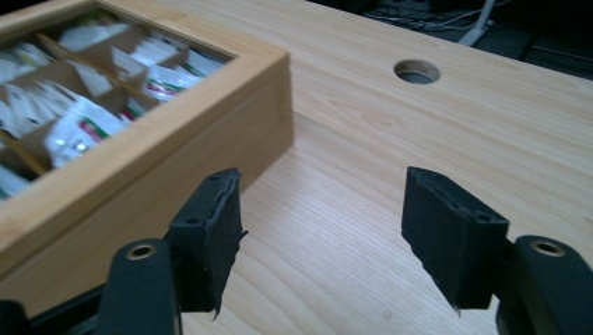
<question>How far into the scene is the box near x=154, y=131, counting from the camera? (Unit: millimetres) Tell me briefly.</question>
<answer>Seen from the camera, the box near x=154, y=131 lies at a depth of 153 mm.</answer>
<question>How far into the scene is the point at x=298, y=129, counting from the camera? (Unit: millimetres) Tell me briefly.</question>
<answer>Seen from the camera, the point at x=298, y=129 lies at a depth of 278 mm.</answer>
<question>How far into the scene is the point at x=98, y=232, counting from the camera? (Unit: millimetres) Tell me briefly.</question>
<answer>Seen from the camera, the point at x=98, y=232 lies at a depth of 145 mm.</answer>
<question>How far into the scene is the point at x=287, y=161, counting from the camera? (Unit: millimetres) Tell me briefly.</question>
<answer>Seen from the camera, the point at x=287, y=161 lies at a depth of 253 mm.</answer>
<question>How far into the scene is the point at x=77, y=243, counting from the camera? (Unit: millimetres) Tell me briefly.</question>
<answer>Seen from the camera, the point at x=77, y=243 lies at a depth of 138 mm.</answer>
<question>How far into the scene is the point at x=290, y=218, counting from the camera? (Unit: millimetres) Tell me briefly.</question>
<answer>Seen from the camera, the point at x=290, y=218 lies at a depth of 219 mm.</answer>
